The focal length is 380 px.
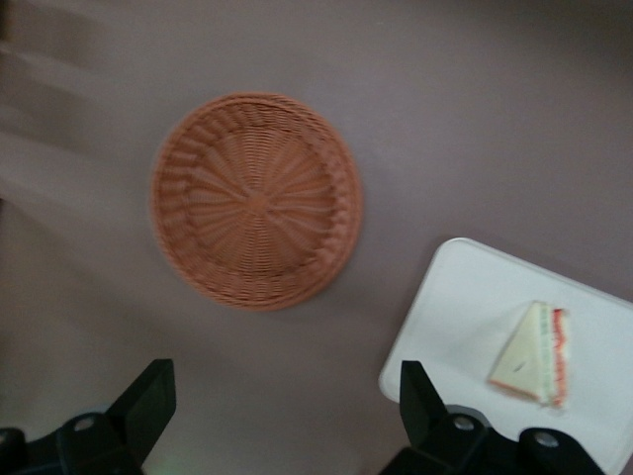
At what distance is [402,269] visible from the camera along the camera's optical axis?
56.1cm

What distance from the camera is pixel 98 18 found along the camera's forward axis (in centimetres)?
56.0

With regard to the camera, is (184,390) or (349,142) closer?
(349,142)

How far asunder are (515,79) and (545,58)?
0.045 m

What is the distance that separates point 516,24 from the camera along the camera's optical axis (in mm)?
507

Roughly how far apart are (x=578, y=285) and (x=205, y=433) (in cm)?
61.4

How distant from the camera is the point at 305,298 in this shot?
1.727ft

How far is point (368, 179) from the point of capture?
1.803 ft

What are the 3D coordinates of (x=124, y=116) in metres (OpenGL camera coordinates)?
(-0.294, 0.190, -0.574)

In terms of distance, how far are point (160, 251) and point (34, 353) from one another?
290mm

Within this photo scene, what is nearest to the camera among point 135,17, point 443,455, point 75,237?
point 443,455

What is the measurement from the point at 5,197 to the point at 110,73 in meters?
0.263

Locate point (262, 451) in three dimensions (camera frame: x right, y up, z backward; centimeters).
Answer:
(-9.2, -33.8, -61.8)

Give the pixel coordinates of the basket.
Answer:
(257,202)

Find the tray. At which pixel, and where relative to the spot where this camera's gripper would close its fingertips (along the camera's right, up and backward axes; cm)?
(450, 318), offset (20.5, -5.8, -39.8)

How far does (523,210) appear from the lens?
534 mm

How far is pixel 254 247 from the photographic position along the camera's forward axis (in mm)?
570

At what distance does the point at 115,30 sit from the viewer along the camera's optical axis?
1.836ft

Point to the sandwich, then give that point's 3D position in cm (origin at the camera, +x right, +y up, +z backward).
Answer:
[535,353], at (31.5, -16.2, -55.5)
